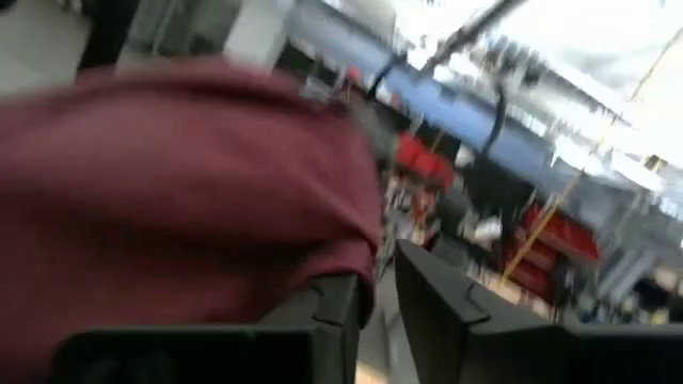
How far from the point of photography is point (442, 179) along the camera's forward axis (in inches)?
87.52

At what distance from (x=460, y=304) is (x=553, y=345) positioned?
1.09 inches

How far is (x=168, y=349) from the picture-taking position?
0.114ft

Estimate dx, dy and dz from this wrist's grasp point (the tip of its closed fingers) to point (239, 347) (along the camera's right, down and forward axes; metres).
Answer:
(-0.021, -0.003, -0.075)

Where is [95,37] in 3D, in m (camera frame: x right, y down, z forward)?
(-0.383, -0.242, 0.526)

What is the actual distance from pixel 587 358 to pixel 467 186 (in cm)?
493.3

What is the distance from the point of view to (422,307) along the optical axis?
0.078 metres

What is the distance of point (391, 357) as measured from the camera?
244.8 centimetres

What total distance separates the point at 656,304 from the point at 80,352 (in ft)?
19.216

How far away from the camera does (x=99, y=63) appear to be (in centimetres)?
54.0

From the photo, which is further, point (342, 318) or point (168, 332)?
point (342, 318)

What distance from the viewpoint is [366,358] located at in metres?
2.335

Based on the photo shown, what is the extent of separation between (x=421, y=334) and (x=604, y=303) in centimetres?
555.2

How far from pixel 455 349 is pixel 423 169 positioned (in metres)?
2.205

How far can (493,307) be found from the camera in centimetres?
6.2

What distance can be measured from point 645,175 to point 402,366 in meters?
3.969

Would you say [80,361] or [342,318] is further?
[342,318]

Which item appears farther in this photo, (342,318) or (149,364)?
(342,318)

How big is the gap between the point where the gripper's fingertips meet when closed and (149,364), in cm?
8.0

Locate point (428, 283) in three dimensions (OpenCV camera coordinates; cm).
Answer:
(1.9, 1.9, 7.5)

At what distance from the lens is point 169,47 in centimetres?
467.1

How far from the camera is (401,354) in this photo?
8.419ft

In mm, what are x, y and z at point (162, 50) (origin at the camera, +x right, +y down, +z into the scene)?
(-2470, -1970, 4673)
